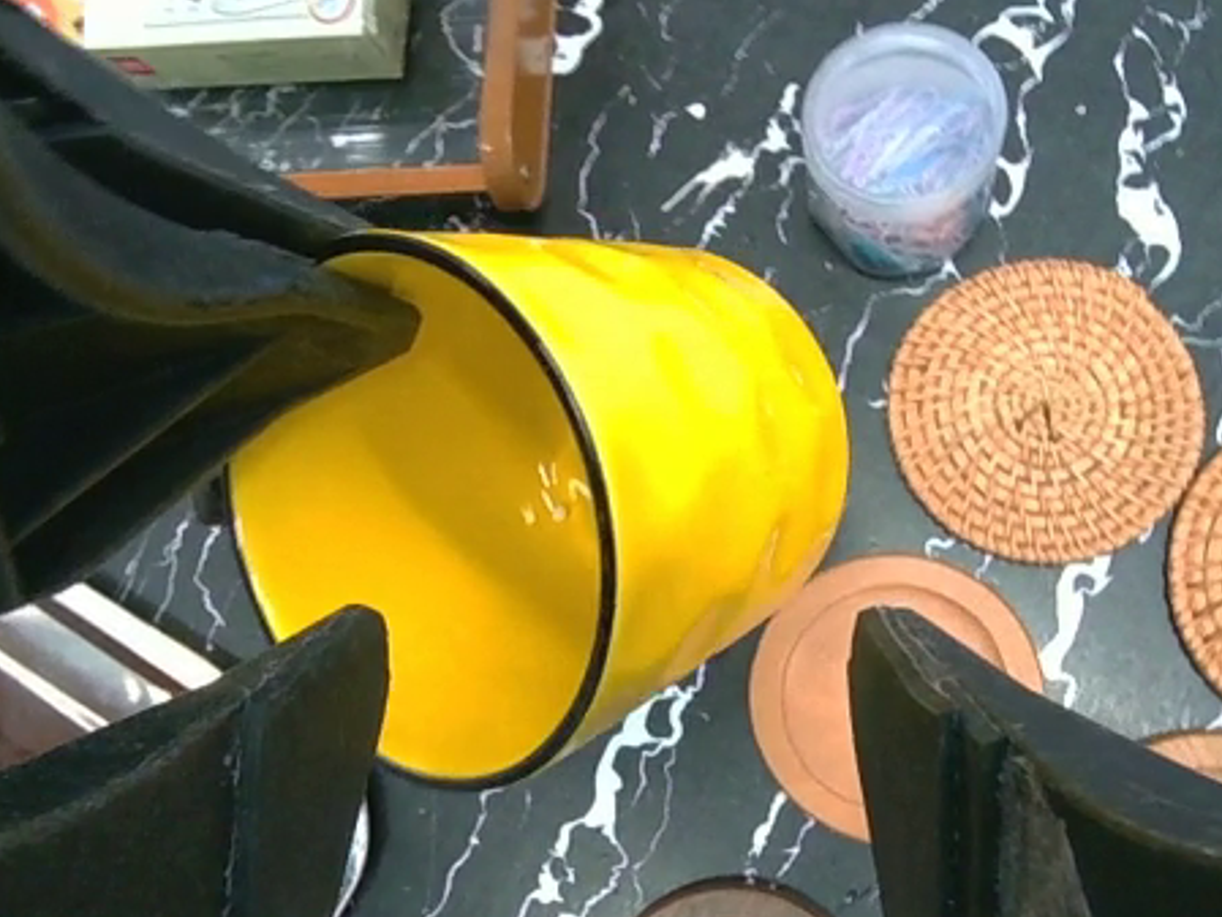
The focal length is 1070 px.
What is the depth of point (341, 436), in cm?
20.2
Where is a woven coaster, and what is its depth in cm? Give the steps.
Location: (1043, 387)
Opposite edges: (898, 461), (1190, 364)
Apparent size = √((1190 - 898)² + (461 - 364)²) = 308 px
Real size ≈ 9.5 cm
Distance = focal length × real size / apparent size = 1070 × 9.5 / 308 = 33.0 cm
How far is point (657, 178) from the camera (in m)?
0.38
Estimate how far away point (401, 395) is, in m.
0.20
